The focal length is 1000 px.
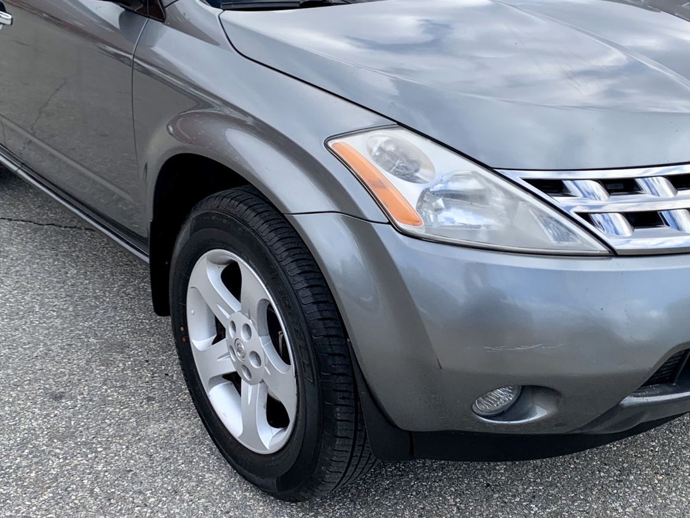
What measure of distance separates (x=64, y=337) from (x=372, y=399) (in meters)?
1.62

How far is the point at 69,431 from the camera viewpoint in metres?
2.89

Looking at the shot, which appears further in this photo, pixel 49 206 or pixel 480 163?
pixel 49 206

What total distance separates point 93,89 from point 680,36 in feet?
5.60

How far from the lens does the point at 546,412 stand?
82.0 inches

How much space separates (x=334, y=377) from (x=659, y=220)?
2.49 ft

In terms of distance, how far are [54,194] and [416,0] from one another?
5.19 ft

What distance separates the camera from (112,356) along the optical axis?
10.8 ft

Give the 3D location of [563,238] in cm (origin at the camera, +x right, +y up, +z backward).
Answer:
(44, 4, -200)

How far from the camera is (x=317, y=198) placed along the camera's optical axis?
7.00ft

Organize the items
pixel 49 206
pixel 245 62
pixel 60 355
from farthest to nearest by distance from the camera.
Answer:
pixel 49 206, pixel 60 355, pixel 245 62

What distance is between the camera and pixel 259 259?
7.45 ft

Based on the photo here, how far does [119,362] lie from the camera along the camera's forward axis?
326cm

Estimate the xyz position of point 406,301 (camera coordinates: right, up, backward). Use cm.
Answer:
(12, -8, -202)

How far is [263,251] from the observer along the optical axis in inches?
88.5

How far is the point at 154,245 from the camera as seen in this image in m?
2.85

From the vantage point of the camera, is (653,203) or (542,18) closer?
(653,203)

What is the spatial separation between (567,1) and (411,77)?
83cm

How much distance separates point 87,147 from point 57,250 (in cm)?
110

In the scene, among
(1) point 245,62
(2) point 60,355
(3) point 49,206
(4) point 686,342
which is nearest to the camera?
(4) point 686,342

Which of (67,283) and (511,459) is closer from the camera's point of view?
(511,459)

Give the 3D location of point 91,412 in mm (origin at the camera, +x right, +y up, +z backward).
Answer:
(-744, -449, -2982)

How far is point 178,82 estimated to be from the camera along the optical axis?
101 inches
